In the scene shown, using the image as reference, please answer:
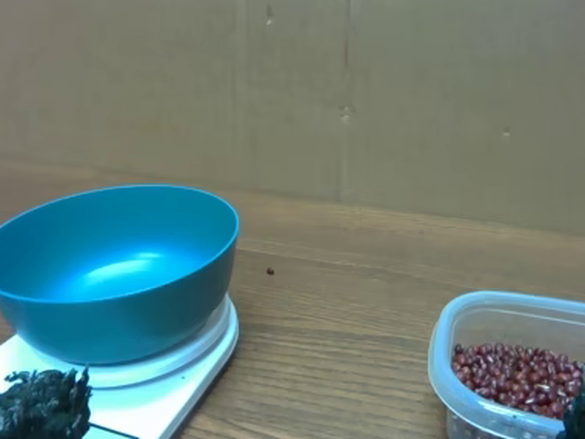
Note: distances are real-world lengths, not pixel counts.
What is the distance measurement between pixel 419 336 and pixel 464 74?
304 millimetres

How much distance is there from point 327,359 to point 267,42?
0.397 meters

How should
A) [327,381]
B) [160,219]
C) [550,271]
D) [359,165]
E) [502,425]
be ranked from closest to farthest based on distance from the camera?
[502,425] → [327,381] → [160,219] → [550,271] → [359,165]

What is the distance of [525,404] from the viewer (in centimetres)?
27.2

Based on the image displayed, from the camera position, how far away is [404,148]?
595 mm

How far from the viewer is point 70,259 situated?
0.402 m

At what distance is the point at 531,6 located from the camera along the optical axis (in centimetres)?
49.1

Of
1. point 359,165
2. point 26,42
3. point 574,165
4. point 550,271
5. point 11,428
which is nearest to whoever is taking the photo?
point 11,428

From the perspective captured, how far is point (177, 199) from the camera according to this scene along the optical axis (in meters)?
0.415

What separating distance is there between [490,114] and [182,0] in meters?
0.396

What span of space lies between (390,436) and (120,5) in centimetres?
60.7

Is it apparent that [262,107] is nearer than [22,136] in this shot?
Yes

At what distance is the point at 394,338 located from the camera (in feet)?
1.305

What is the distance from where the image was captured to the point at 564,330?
313mm

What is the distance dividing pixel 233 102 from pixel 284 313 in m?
0.326

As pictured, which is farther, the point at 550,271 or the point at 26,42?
the point at 26,42

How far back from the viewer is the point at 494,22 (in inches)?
20.04

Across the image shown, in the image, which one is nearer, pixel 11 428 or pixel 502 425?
pixel 11 428

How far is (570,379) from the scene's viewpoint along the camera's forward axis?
0.294 meters

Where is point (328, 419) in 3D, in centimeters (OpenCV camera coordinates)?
(2.4, 13.1, 32.6)

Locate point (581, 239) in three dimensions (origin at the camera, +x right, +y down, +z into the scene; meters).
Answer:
(0.334, 0.023, 0.550)

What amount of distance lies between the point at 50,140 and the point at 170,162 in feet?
0.677

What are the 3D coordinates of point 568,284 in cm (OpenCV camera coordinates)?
(26.8, 6.3, 46.3)
